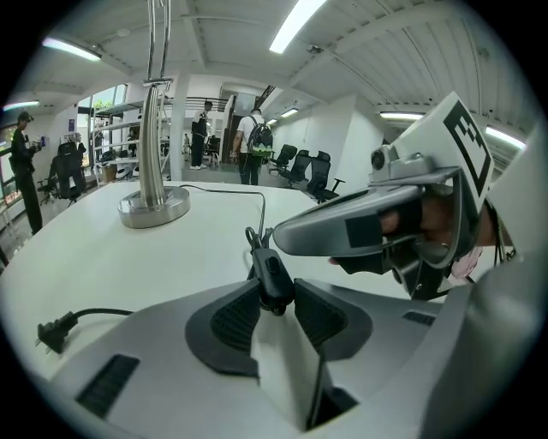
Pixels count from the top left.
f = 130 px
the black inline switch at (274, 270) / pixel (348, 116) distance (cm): 360
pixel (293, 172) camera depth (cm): 316
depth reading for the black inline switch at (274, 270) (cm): 10
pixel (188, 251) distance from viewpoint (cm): 15
